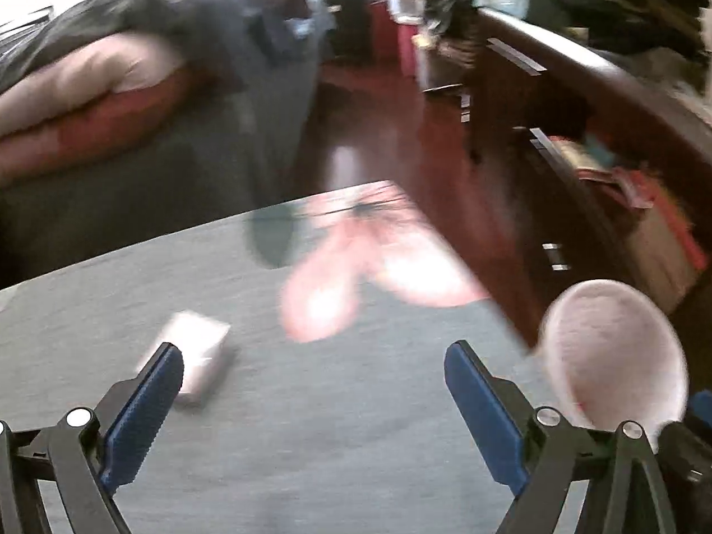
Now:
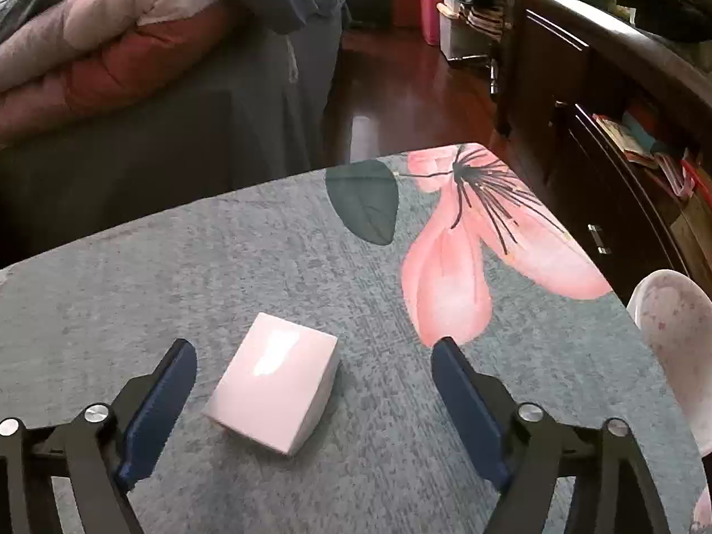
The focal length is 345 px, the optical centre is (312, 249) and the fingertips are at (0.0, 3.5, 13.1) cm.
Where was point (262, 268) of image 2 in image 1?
[194, 284]
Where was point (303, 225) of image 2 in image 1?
[227, 253]
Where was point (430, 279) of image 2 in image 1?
[307, 291]
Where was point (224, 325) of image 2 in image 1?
[166, 321]
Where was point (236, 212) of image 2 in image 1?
[182, 245]
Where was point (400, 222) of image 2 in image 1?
[293, 251]
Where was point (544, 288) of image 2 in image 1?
[406, 297]
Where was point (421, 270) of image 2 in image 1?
[301, 285]
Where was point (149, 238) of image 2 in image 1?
[121, 264]
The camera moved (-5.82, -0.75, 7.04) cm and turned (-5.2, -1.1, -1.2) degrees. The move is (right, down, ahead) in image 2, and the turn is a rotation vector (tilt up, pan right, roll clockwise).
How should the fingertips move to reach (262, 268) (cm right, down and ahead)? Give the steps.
Same point in image 1: (194, 284)
Lens distortion: too large to triangulate
Depth ≈ 17.7 cm
Right of the camera = (x - centre x) × depth / focal length = (262 - 312) × 17.7 / 345 = -2.6 cm
Down from the camera = (y - centre y) × depth / focal length = (268 - 249) × 17.7 / 345 = 1.0 cm
From the fingertips = (right, down, depth) - fingertips = (-2.6, 1.0, 17.7) - (0.0, 3.5, 13.1) = (-2.6, -2.5, 4.6) cm
Between the fingers? no
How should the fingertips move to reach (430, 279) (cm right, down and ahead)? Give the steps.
Same point in image 1: (307, 291)
Lens distortion: small
With the camera's turn undone = (307, 291) rotated by (5.2, 1.1, 1.2) degrees = (313, 259)
Disparity in x = 313 - 430 = -117 px
Pixels from centre = 313 - 312 = 1 px
Depth = (focal length × move right - pixels from centre × move ahead) / disparity = (345 × (-5.82) - 1 × 7.04) / (-117) = (-2007.9 - 7.04) / (-117) = -2014.94 / (-117) = 17.2 cm
Right of the camera ≈ 6.2 cm
Down from the camera ≈ 1.6 cm
From the fingertips = (right, down, depth) - fingertips = (6.2, 1.6, 17.2) - (0.0, 3.5, 13.1) = (6.2, -1.9, 4.1) cm
Between the fingers? no
